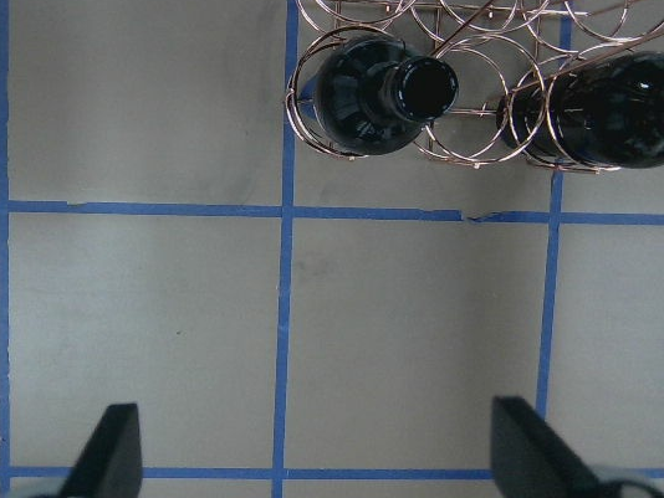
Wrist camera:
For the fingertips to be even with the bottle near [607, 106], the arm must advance 19.5 centimeters.
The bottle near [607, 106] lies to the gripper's right.
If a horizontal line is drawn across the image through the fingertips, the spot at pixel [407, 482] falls below it.
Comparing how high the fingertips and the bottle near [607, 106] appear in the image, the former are lower.
